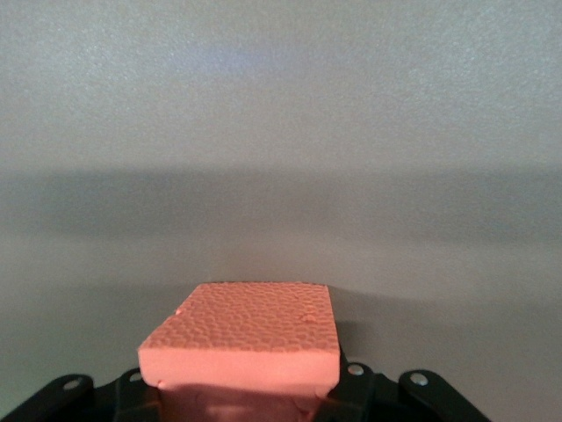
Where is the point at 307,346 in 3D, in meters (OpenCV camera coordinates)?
(0.008, 0.041, 0.104)

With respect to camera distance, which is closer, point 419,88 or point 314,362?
point 314,362

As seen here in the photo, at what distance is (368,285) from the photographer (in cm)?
15.2

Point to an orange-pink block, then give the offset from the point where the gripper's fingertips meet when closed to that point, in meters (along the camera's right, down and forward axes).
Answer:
[241, 342], offset (-0.002, -0.018, -0.056)

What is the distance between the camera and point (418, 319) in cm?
15.3

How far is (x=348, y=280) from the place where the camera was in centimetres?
15.2

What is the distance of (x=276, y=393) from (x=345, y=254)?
0.07m

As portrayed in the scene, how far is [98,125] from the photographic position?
0.482 ft

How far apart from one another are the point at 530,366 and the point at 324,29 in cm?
17.1

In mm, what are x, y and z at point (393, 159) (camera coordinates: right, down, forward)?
(45, -21, 137)

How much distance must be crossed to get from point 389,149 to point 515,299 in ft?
0.28

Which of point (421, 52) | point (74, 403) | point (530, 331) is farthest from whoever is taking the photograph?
point (530, 331)

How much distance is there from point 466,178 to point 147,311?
15.8cm

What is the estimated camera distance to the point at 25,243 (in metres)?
0.17

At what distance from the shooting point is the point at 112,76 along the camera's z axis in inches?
5.56

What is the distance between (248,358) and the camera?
10.3 cm

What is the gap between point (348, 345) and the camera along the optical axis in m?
0.16

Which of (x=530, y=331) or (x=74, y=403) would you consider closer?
(x=74, y=403)
